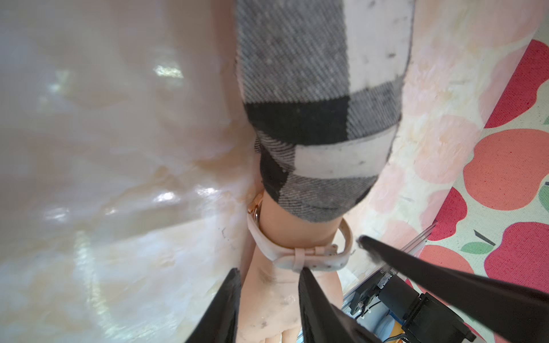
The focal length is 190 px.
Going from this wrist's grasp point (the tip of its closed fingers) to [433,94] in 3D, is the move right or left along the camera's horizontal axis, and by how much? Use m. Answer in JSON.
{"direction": "right", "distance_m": 0.184}

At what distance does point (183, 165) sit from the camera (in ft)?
0.298

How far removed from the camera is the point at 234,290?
0.079m

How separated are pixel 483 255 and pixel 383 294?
33.3cm

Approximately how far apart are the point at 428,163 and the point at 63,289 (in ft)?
1.356

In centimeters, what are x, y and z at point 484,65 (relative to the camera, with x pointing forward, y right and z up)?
(27.3, 30.2, 13.8)

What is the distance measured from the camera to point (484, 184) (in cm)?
48.0

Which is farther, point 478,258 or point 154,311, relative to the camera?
point 478,258

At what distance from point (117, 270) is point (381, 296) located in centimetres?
48.9

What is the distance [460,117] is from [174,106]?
1.369 ft

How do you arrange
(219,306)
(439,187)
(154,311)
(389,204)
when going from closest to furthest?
(219,306)
(154,311)
(389,204)
(439,187)

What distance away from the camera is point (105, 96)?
0.218 feet

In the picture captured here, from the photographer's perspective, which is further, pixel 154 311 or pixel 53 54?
pixel 154 311

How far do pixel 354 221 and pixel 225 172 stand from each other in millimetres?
190

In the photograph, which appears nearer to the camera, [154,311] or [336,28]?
[336,28]

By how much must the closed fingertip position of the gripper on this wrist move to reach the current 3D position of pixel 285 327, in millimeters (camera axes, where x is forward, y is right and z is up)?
(47, 10, -60)

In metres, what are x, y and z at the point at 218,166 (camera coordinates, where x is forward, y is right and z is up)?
(0.101, -0.028, 0.001)

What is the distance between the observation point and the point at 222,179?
4.15 inches

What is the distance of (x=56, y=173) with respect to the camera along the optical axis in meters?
0.067

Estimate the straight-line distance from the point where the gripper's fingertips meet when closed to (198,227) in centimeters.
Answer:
4.8

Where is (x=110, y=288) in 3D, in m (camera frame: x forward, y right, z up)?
(0.094, -0.080, -0.055)

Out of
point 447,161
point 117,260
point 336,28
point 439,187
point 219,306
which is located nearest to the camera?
point 336,28

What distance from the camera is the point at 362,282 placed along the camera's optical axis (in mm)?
375

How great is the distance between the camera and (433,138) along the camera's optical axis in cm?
27.6

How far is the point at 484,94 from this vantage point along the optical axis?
33.4 centimetres

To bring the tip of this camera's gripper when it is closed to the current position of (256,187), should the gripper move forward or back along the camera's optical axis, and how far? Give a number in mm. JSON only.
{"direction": "forward", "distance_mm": 26}
